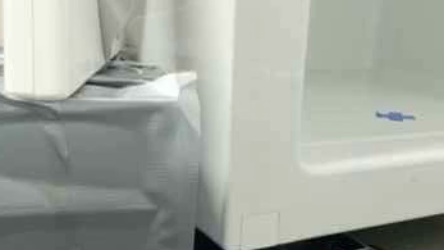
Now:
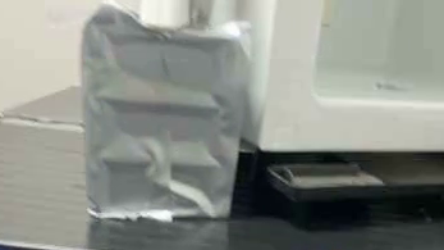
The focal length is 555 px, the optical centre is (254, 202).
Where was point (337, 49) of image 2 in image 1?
[312, 52]
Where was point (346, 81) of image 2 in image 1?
[335, 111]
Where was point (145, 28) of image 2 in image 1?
[14, 101]
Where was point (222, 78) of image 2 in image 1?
[156, 165]
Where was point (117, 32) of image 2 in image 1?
out of view
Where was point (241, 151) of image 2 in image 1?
[199, 247]
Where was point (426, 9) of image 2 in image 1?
out of view
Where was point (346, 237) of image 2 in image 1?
out of view
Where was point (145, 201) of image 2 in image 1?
out of view
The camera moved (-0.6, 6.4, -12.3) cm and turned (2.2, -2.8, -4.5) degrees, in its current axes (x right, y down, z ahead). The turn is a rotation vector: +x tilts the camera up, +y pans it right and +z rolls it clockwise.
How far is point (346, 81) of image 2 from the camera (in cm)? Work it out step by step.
Match in image 1: (335, 111)
Lens distortion: small
Corrected for the turn = (335, 111) rotated by (-2.2, 2.8, 4.5) degrees = (368, 140)
Shift in y = 140 - 81 = 59 px
Pixels from centre = 140 - 202 = -62 px
Depth = (focal length * move down - pixels from centre * move ahead) / shift = (555 * 6.4 - (-62) * (-12.3)) / 59 = (3552 - 762.6) / 59 = 2789.4 / 59 = 47.3 cm
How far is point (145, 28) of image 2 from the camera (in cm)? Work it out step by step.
Match in image 1: (14, 101)
Lens distortion: small
Corrected for the turn = (14, 101) rotated by (-2.2, 2.8, 4.5) degrees = (55, 108)
Shift in x = 55 - 145 = -90 px
Pixels from centre = 55 - 254 = -199 px
Depth = (focal length * move right - pixels from centre * move ahead) / shift = (555 * (-0.6) - (-199) * (-12.3)) / (-90) = (-333 - 2447.7) / (-90) = -2780.7 / (-90) = 30.9 cm
